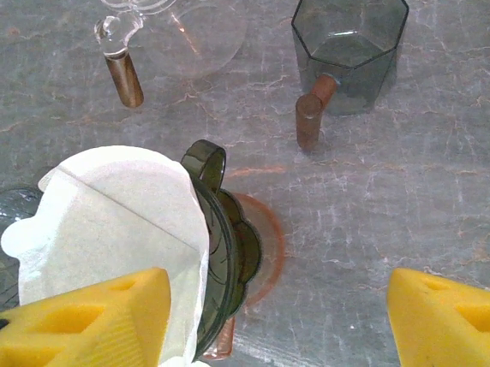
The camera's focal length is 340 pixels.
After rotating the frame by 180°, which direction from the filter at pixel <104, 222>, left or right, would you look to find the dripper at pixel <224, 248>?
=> left
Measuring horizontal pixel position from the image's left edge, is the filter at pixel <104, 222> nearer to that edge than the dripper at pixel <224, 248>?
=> yes
